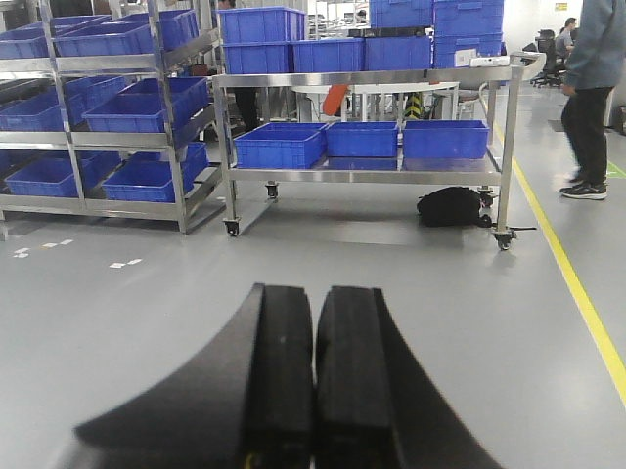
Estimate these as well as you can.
### Compute the depth of the surface at (447, 207) in camera coordinates. (in centimeters)
261

### In this picture, how far from the camera is the surface at (333, 205) (centimeters)?
299

### Can you tell how far the surface at (167, 112) is from the camera (centimeters)?
254

### Can you tell how far the surface at (126, 175) is from the camera (centimeters)?
289

